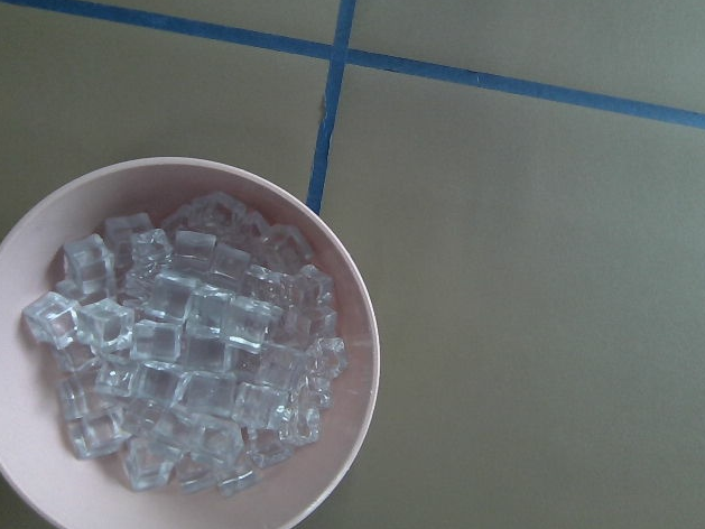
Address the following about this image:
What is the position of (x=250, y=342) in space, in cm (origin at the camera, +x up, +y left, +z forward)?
(-4.4, 5.7, 29.2)

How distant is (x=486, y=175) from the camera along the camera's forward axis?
1.160 feet

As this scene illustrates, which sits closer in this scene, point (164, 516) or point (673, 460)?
point (164, 516)

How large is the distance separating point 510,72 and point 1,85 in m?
0.340

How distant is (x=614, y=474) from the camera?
0.365 m

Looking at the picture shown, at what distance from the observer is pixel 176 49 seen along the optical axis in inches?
13.50

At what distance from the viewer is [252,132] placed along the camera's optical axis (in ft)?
1.138

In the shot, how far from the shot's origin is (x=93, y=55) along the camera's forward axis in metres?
0.341

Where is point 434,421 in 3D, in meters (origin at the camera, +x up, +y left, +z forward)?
(-0.109, -0.057, 0.359)

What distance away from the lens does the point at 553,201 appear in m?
0.356

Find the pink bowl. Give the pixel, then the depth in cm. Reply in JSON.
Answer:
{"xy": [370, 352], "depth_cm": 27.2}

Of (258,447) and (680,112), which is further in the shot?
(680,112)

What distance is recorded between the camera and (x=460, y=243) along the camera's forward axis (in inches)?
13.96

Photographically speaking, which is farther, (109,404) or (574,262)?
(574,262)

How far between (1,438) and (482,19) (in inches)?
14.86

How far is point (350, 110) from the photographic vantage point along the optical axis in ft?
1.144

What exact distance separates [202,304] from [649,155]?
12.32 inches

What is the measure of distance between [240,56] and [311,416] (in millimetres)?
237
